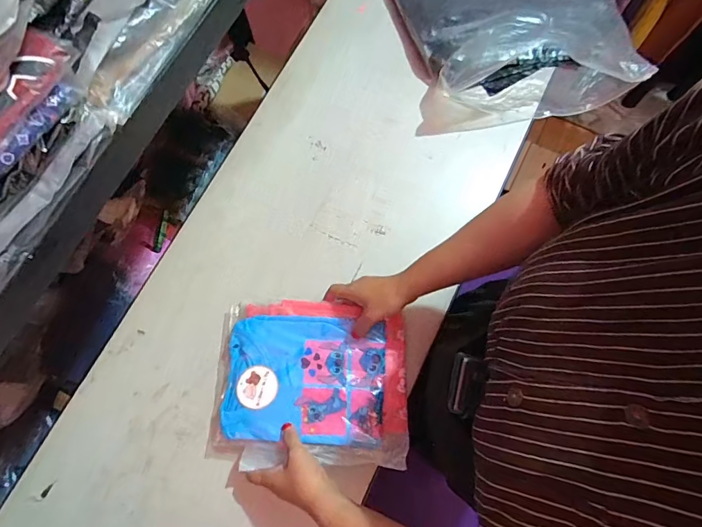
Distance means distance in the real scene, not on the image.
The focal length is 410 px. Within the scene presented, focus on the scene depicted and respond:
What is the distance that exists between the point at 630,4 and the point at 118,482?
1.449m

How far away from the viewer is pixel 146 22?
493mm

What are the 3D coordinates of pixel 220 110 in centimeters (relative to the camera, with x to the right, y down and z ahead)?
(-37.2, -43.5, 117.7)

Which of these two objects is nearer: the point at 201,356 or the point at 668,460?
the point at 668,460

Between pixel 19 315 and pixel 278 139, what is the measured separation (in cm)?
71.7

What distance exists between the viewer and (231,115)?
1184 mm

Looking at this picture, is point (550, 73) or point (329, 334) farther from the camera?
point (550, 73)

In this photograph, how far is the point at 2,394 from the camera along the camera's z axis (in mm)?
966

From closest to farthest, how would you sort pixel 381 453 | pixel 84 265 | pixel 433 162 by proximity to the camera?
pixel 381 453
pixel 433 162
pixel 84 265

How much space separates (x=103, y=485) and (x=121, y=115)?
1.672 feet

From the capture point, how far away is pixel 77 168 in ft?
1.596

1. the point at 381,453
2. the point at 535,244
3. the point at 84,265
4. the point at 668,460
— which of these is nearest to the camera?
the point at 668,460

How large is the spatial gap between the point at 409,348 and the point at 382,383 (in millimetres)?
97

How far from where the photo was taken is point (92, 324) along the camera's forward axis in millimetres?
985

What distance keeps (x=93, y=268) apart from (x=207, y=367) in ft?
1.597

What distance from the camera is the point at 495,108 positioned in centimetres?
73.0

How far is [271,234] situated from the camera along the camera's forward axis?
0.697 metres

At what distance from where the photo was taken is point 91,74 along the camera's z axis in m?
0.461

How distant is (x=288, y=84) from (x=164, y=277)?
39.1 cm

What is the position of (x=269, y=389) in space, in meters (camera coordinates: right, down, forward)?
(-0.115, 0.178, 0.584)

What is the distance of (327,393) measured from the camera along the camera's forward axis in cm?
58.5

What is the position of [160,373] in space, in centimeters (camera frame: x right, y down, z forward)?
(-28.9, 16.7, 62.9)

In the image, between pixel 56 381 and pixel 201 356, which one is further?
pixel 56 381
